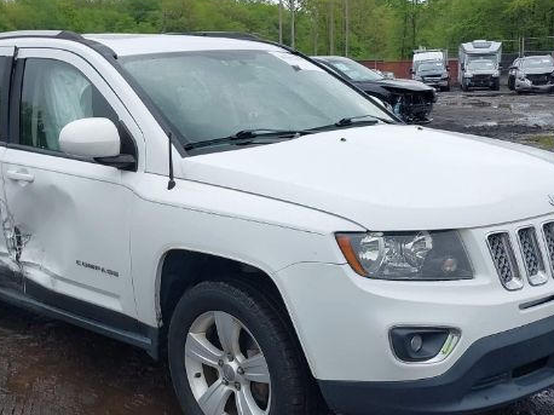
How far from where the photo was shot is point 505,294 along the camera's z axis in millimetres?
3229

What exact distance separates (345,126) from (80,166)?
1.42m

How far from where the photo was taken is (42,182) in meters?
4.34

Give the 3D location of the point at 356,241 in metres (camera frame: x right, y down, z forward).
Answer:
(0.30, 0.13, 3.15)

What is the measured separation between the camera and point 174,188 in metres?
3.70

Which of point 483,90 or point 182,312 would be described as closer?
point 182,312

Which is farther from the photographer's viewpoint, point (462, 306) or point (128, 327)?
point (128, 327)

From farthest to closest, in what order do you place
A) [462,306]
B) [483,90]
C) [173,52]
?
1. [483,90]
2. [173,52]
3. [462,306]

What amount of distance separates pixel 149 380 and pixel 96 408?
0.44 meters

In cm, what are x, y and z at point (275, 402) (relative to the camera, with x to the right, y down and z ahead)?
(-1, 80, 337)

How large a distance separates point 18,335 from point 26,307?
0.82 meters

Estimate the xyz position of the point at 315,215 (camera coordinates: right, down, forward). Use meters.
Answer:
(0.14, 0.03, 3.22)

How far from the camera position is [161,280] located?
12.5 feet

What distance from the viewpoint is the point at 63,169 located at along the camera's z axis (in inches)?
167

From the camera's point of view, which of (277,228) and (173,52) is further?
(173,52)

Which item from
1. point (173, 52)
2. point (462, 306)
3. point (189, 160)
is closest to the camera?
point (462, 306)

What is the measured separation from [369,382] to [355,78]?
14991 mm

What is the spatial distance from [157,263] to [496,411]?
1.88 metres

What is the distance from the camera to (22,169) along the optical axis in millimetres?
4470

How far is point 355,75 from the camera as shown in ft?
58.8

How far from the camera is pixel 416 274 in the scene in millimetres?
3184

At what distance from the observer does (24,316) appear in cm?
582

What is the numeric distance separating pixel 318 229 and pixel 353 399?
2.22 ft
